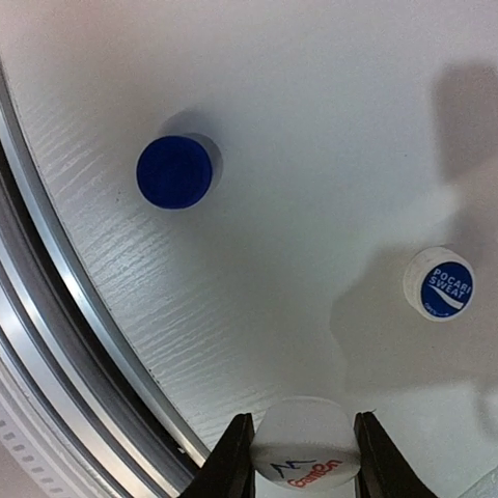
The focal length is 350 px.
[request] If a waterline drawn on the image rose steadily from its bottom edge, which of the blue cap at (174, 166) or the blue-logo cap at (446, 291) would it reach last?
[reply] the blue cap
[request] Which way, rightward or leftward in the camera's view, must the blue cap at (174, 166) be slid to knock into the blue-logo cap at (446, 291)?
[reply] rightward
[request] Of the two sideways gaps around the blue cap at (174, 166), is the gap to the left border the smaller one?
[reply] yes
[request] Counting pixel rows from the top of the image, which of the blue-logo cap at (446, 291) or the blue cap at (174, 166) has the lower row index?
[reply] the blue cap
